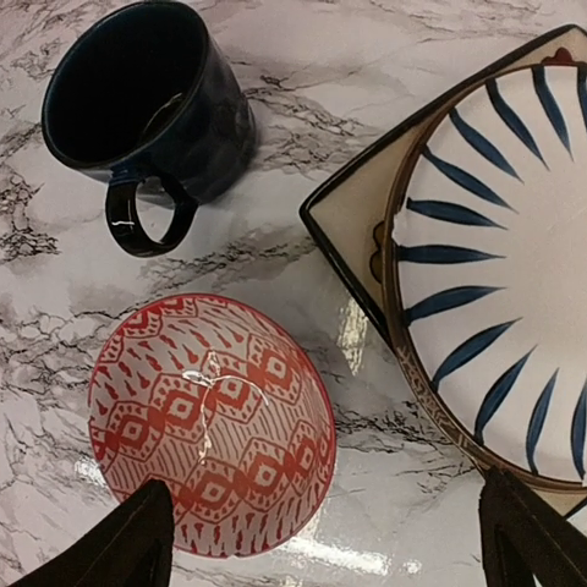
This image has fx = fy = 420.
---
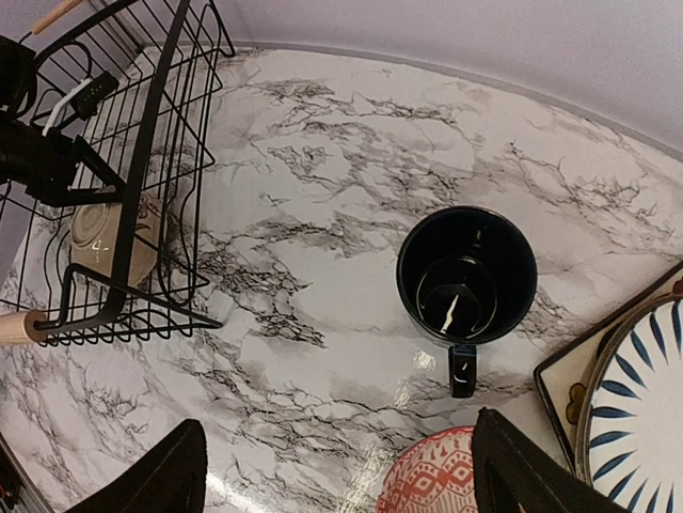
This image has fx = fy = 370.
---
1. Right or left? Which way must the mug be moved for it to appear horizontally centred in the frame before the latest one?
right
